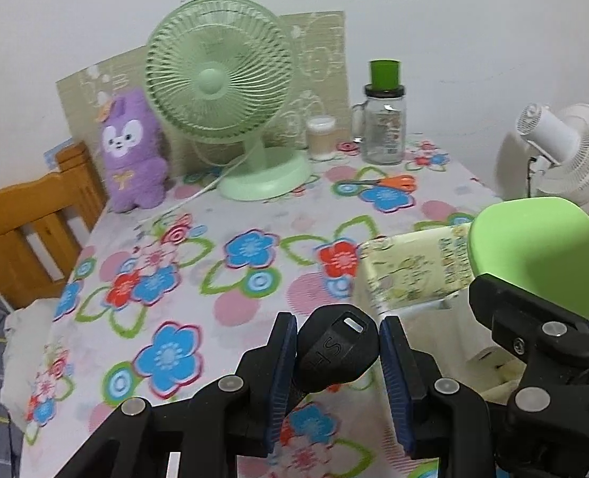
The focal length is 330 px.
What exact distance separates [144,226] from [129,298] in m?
0.166

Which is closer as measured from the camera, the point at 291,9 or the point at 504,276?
the point at 504,276

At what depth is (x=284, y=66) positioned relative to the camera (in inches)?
14.94

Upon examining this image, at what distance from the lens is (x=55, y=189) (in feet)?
1.875

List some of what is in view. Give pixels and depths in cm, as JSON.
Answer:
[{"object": "purple plush toy", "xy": [133, 157], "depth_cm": 52.0}, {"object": "box", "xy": [417, 266], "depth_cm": 27.4}, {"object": "small cup", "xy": [322, 137], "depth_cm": 58.4}, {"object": "green desk fan", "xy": [225, 91], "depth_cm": 38.1}, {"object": "white fan", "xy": [565, 149], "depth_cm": 54.8}]

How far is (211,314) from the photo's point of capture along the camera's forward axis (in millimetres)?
353

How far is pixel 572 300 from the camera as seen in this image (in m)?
0.100

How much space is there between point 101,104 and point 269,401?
67.9 cm

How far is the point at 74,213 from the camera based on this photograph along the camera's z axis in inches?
25.28

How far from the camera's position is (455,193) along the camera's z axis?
1.539 feet

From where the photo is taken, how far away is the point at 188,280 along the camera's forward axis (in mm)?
403

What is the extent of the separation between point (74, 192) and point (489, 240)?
73.4cm

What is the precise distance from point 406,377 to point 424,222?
0.384 metres

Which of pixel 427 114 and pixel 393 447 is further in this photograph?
pixel 427 114

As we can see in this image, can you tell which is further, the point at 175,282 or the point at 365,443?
the point at 175,282

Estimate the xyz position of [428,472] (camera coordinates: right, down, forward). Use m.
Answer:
(0.096, 0.181, 0.188)

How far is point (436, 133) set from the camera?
2.303 feet

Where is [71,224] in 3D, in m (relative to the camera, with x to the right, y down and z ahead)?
(-0.545, -0.035, 0.661)
